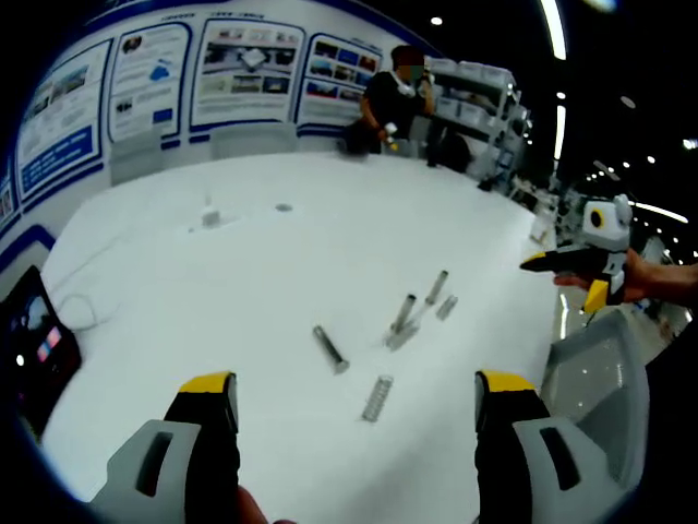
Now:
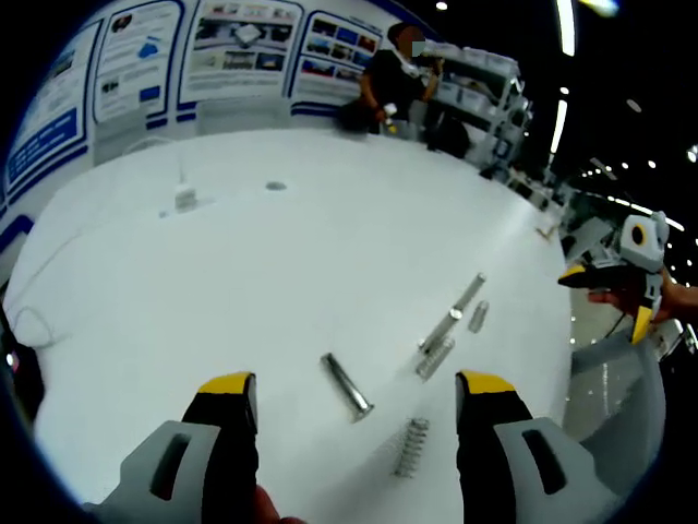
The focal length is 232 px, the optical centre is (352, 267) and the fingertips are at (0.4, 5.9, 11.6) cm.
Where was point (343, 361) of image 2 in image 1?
[330, 332]
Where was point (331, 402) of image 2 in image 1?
[318, 363]
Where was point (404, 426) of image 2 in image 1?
[373, 382]
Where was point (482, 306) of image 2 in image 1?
[451, 299]
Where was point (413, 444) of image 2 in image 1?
[379, 395]
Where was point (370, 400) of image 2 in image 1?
[348, 359]
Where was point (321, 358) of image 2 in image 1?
[313, 329]
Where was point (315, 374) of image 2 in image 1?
[309, 341]
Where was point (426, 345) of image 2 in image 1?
[396, 325]
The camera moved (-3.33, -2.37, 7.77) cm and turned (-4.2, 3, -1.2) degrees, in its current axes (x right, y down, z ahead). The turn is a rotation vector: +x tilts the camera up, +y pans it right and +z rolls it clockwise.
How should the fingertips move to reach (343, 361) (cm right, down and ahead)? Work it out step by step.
Match in image 1: (330, 332)
Lens distortion: too large to triangulate
Depth by eye ~ 18.6 cm
Right of the camera ~ -0.8 cm
Down from the camera ~ 8.1 cm
From the fingertips = (right, down, depth) - fingertips = (-0.8, 8.1, 18.6) - (0.4, 5.9, 11.6) = (-1.2, 2.2, 7.0) cm
Would the fingertips close on that exact spot? no
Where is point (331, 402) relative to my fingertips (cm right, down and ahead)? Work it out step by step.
Match in image 1: (318, 363)
Lens distortion: too large to triangulate
Depth by eye ~ 15.6 cm
Right of the camera ~ -1.7 cm
Down from the camera ~ 10.4 cm
From the fingertips = (right, down, depth) - fingertips = (-1.7, 10.4, 15.6) - (0.4, 5.9, 11.6) = (-2.1, 4.5, 4.0) cm
Would the fingertips close on that exact spot? no
